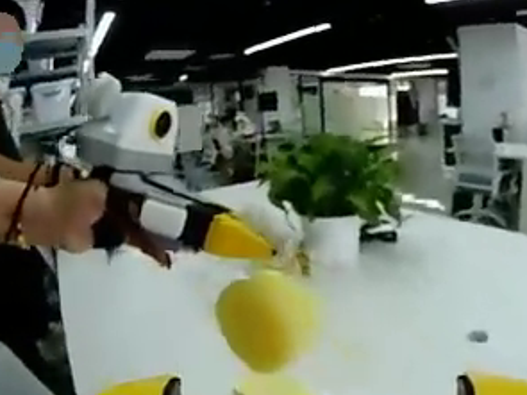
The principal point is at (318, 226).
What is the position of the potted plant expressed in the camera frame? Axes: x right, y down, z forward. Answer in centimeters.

3.7, -7.8, 85.6

